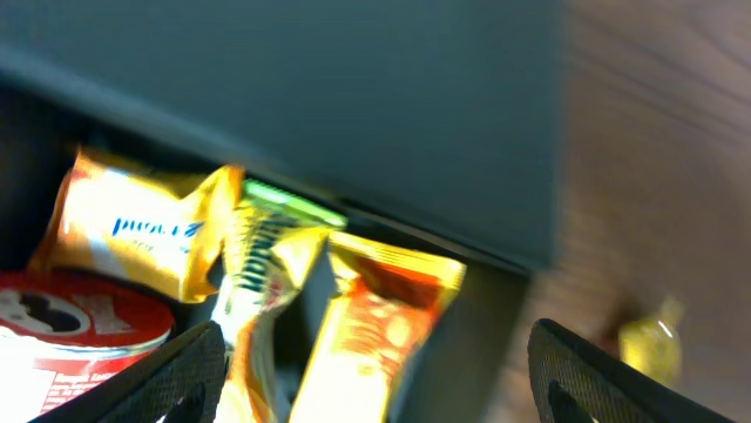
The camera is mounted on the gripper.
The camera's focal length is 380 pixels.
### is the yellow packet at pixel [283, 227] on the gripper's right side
no

